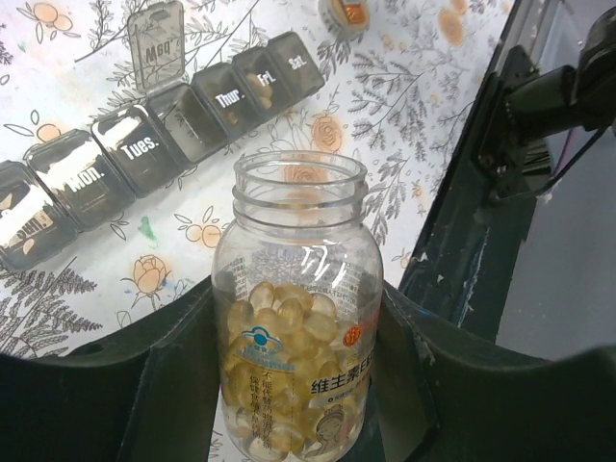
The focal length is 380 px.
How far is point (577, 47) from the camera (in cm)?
56.9
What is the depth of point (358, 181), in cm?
9.6
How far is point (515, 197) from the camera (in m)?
0.401
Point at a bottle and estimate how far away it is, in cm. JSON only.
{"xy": [298, 269], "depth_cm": 9.6}
